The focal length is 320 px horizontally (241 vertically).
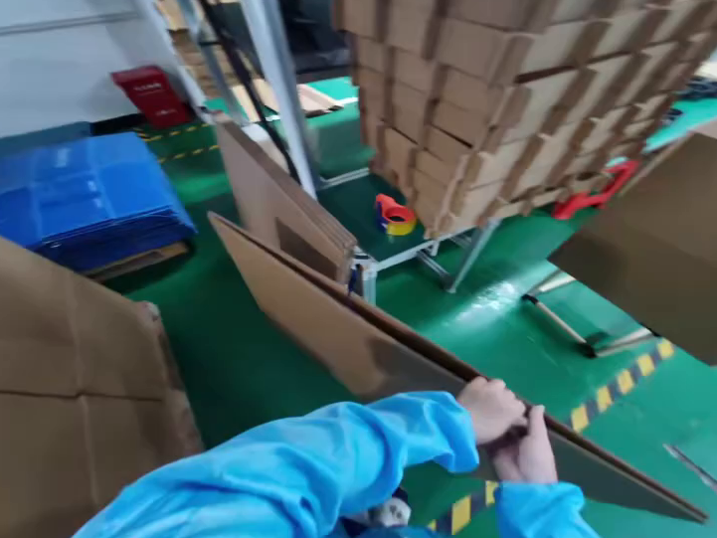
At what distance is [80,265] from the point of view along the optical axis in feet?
5.341

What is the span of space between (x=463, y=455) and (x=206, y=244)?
185.8 centimetres

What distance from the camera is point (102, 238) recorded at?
151.1 cm

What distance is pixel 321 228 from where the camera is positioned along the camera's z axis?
0.746m

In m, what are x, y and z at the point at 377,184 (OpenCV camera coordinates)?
(0.063, -0.374, 1.027)

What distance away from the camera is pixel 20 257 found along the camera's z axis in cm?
95.6

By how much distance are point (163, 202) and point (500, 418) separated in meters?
1.626

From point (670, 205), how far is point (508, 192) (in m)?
0.489

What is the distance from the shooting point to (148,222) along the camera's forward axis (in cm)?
152.2

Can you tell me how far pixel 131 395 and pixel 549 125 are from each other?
1383 millimetres

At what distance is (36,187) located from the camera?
152.1cm

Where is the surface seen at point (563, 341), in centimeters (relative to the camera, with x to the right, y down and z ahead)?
(86.8, 40.6, 135.6)

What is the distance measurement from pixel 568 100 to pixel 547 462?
64.6 centimetres

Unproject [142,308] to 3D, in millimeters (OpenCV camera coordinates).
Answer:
(-1006, 242, 1514)

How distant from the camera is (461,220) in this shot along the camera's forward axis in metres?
0.669

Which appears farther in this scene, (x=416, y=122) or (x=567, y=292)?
(x=567, y=292)

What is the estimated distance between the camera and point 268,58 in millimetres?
525

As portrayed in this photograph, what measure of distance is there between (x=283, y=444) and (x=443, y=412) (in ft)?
0.642

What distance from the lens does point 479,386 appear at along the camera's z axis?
46.8 cm
